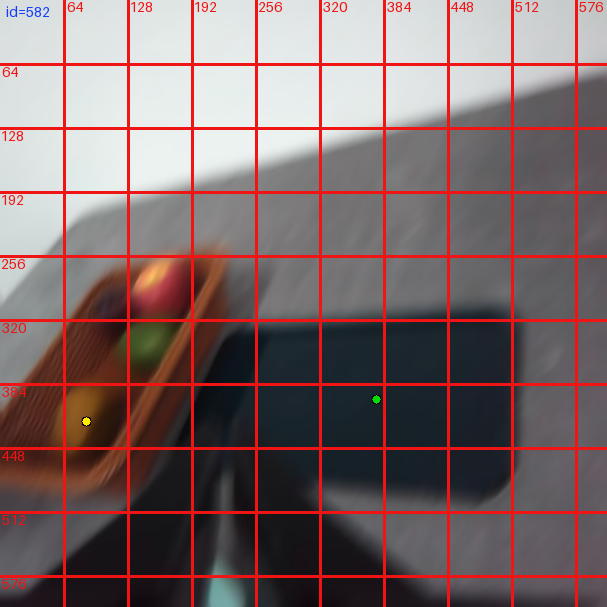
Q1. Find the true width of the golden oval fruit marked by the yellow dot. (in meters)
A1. 0.056

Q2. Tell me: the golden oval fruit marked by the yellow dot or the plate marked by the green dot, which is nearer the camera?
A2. plate

